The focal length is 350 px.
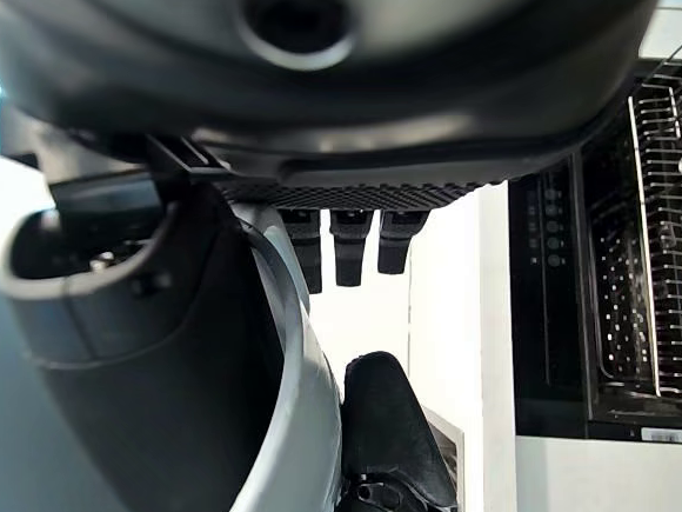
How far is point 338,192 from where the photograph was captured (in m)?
0.084

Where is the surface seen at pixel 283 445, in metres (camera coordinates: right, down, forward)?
(-0.010, 0.032, 0.060)

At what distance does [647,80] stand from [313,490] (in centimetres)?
74.3

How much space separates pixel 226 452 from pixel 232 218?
42 mm

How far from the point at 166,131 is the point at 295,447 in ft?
0.187

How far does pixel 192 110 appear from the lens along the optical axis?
4.9 centimetres

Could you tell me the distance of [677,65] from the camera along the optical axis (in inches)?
21.32

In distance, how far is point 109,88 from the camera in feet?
0.149

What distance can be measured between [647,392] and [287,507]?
23.89 inches

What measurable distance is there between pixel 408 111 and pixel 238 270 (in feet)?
0.126

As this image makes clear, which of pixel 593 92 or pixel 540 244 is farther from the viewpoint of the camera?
pixel 540 244

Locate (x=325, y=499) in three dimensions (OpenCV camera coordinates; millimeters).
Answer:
(-4, 56, 80)

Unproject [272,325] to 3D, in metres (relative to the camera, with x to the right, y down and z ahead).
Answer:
(-0.014, 0.014, 0.071)

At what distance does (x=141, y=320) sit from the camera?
0.050 m

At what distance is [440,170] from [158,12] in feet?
0.151

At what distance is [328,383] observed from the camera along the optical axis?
0.081m

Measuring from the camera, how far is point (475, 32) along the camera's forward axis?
0.043m

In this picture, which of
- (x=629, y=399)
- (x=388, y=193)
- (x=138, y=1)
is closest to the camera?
(x=138, y=1)

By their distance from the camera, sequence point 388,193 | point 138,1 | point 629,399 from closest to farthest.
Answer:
point 138,1, point 388,193, point 629,399

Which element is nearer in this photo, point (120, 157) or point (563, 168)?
point (120, 157)

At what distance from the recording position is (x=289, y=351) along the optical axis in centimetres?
6.7

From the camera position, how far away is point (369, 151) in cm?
5.7

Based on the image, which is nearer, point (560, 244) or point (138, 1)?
point (138, 1)
